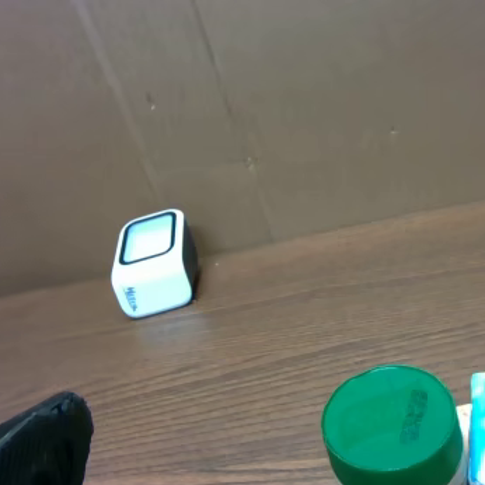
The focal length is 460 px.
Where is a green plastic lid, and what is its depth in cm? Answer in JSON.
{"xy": [391, 433], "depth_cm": 20.8}
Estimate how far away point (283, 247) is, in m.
0.63
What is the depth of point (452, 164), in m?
0.58
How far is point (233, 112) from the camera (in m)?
0.58
